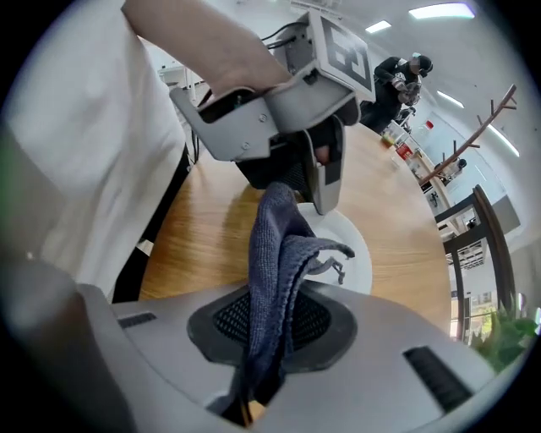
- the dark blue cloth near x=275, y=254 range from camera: 0.084 meters
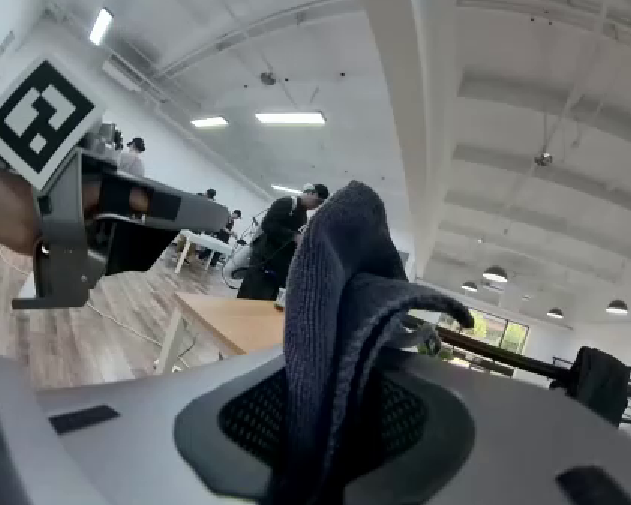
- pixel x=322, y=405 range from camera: 0.078 meters
